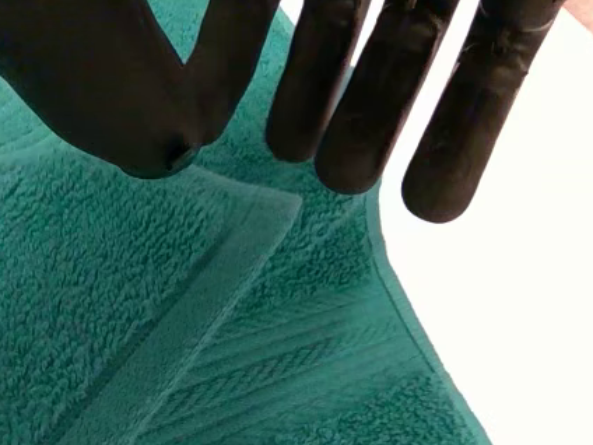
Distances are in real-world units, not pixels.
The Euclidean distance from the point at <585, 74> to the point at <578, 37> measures 3.2 inches.
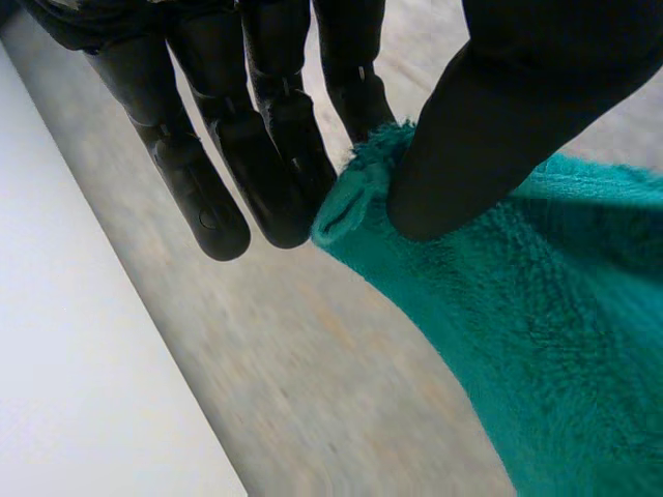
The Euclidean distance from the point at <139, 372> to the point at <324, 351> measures 10.3 inches.
